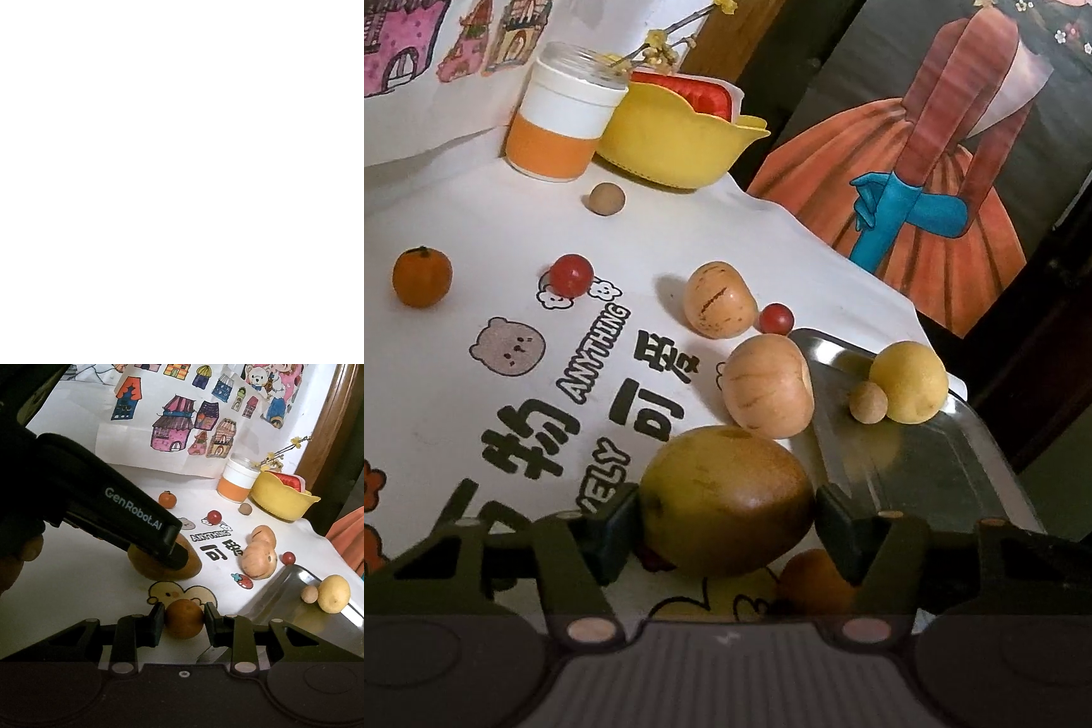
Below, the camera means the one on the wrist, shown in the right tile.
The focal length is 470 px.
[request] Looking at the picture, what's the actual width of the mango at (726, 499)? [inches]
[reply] 2 inches
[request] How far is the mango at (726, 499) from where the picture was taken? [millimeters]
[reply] 135 millimeters
